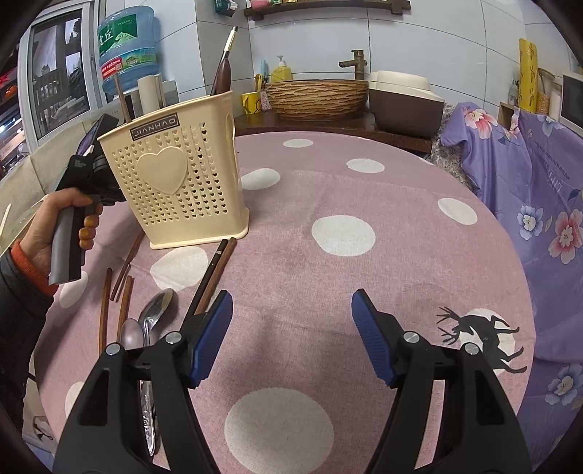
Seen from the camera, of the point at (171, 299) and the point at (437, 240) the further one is the point at (437, 240).
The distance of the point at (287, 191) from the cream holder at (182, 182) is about 159 mm.
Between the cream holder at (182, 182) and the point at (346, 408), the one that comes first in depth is the point at (346, 408).
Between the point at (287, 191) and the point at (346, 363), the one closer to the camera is the point at (346, 363).
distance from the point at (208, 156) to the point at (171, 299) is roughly 137 mm
